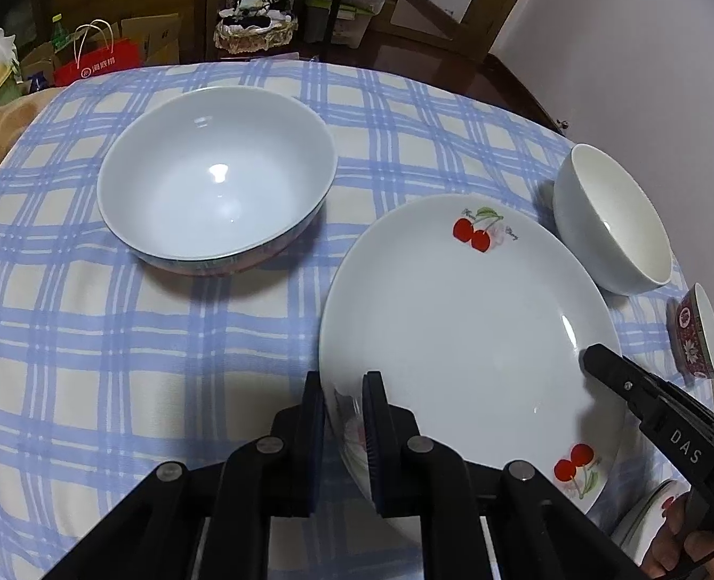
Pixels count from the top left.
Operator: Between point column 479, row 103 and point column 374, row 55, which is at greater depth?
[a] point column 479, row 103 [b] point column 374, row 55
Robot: b
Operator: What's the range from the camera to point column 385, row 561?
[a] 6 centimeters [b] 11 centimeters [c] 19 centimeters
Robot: b
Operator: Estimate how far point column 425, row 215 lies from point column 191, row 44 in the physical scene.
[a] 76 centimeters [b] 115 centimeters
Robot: b
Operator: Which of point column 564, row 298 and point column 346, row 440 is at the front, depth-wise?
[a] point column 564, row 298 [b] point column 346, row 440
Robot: b
